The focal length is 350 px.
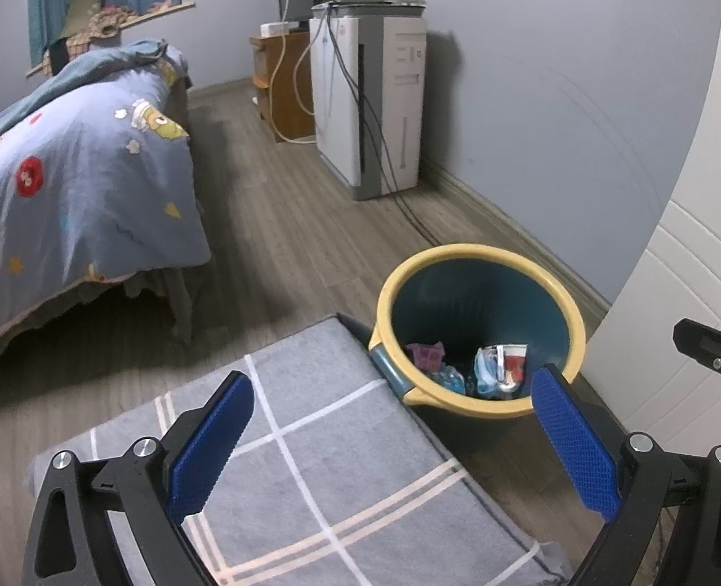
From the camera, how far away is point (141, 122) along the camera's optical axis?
0.473 metres

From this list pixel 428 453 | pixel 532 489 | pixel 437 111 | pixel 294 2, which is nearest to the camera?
pixel 428 453

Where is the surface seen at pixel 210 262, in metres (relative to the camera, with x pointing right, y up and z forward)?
(-0.414, 0.078, 0.888)

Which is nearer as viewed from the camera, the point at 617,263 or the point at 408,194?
the point at 617,263

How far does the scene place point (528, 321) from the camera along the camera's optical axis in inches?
18.91

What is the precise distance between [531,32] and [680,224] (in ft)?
1.722

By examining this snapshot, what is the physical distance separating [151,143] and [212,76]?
268.4 cm

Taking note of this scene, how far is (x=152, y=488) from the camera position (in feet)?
0.184

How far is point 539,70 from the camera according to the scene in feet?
1.824

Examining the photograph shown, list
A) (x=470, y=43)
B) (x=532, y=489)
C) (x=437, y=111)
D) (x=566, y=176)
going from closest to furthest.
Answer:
1. (x=532, y=489)
2. (x=566, y=176)
3. (x=470, y=43)
4. (x=437, y=111)

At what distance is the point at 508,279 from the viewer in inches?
18.76

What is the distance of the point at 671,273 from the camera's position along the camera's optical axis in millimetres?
347

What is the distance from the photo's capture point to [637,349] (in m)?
0.440

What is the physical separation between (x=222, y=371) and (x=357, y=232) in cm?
64.1

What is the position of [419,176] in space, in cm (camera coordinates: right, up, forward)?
(20.0, 40.5, 114.4)

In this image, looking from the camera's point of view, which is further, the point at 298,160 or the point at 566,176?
the point at 298,160

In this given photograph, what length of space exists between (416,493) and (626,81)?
70.5 cm

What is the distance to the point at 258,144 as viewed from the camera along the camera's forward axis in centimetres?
146.2

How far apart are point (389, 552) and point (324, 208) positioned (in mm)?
948

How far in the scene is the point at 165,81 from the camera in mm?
792

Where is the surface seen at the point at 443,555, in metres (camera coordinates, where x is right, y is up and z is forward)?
(0.067, -0.238, 0.239)

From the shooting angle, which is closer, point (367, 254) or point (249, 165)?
point (367, 254)

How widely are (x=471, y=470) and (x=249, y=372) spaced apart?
38.4 cm
